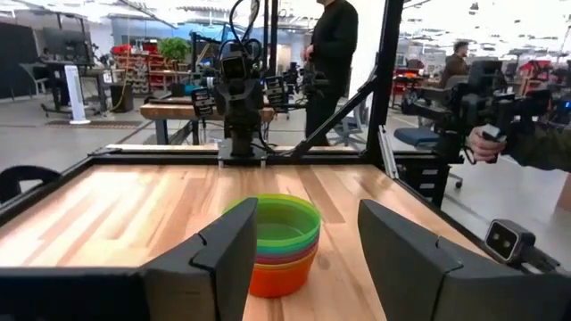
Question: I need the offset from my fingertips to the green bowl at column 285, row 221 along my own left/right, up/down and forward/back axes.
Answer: left 0.5 inches, down 5.5 inches, forward 8.7 inches

